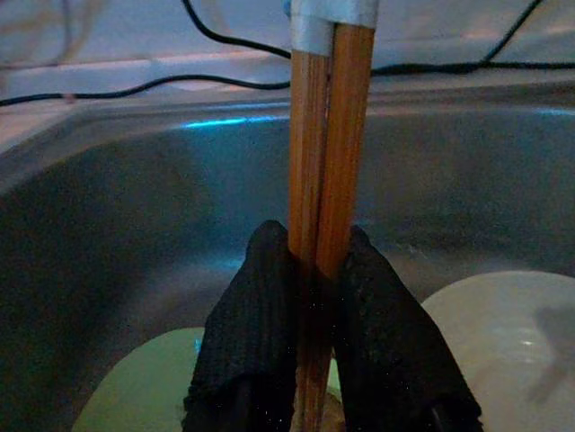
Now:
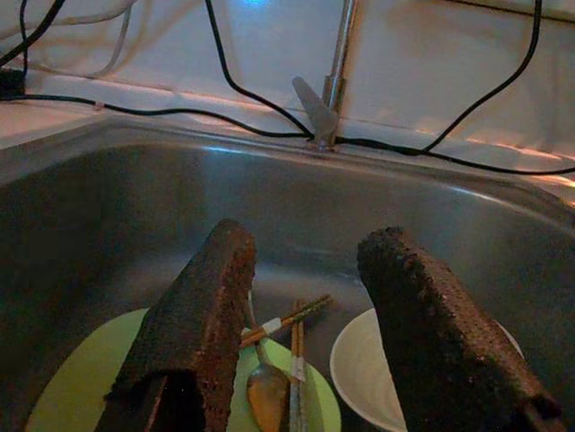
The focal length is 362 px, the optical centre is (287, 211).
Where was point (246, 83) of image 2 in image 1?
[232, 27]
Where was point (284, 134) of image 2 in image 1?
[292, 82]
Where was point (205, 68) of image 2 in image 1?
[178, 20]
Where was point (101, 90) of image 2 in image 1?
[69, 77]
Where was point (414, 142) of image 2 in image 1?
[468, 53]
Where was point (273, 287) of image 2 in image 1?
hidden
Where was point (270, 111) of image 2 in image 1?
[268, 55]
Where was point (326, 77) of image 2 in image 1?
out of view
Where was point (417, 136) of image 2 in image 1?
[471, 43]
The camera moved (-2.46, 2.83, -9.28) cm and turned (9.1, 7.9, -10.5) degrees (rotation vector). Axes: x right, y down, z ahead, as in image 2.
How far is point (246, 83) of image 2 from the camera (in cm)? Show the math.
Match in image 1: (232, 27)
Lens distortion: small
With the camera's turn undone = (232, 27) rotated by (-9.1, -7.9, 10.5) degrees = (214, 80)
Disparity in x = 214 − 246 = -32 px
Pixels from centre = 214 − 287 = -73 px
Depth = (focal length × move right − pixels from centre × move ahead) ÷ disparity = (362 × (-2.46) − (-73) × (-9.28)) ÷ (-32) = (-890.52 − 677.44) ÷ (-32) = -1567.96 ÷ (-32) = 49.0 cm
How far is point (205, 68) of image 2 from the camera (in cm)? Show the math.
Match in image 1: (178, 20)
Lens distortion: small
With the camera's turn undone = (178, 20) rotated by (-9.1, -7.9, 10.5) degrees = (163, 61)
Disparity in x = 163 − 205 = -42 px
Pixels from centre = 163 − 287 = -124 px
Depth = (focal length × move right − pixels from centre × move ahead) ÷ disparity = (362 × (-2.46) − (-124) × (-9.28)) ÷ (-42) = (-890.52 − 1150.72) ÷ (-42) = -2041.24 ÷ (-42) = 48.6 cm
